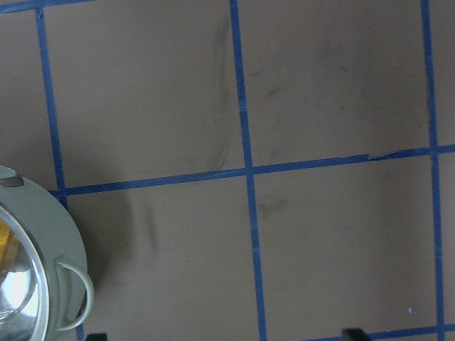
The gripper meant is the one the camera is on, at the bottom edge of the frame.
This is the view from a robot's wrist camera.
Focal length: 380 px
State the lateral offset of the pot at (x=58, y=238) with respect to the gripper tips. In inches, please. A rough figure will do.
Left 6 inches

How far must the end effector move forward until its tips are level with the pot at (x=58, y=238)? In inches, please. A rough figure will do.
10 inches

